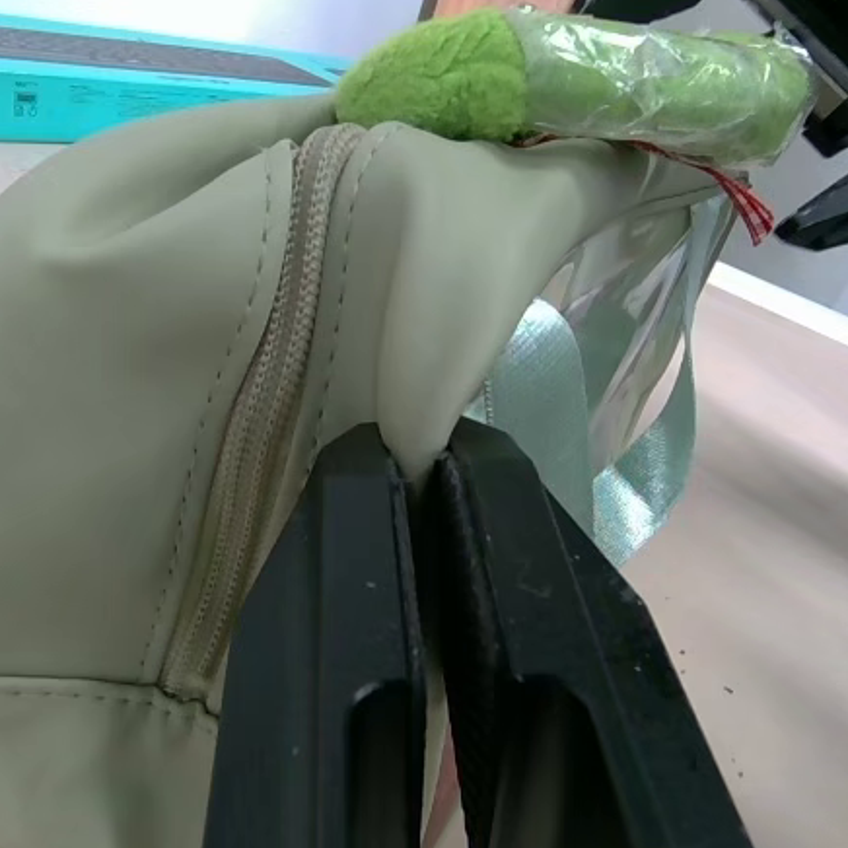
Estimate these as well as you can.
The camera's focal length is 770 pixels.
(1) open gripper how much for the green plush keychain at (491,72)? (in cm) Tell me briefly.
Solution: Measured across, the green plush keychain at (491,72) comes to 1.5 centimetres.
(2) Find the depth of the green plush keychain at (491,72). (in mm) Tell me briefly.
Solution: The range from the camera to the green plush keychain at (491,72) is 99 millimetres.
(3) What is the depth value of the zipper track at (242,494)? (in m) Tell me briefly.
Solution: The camera is separated from the zipper track at (242,494) by 0.102 metres.
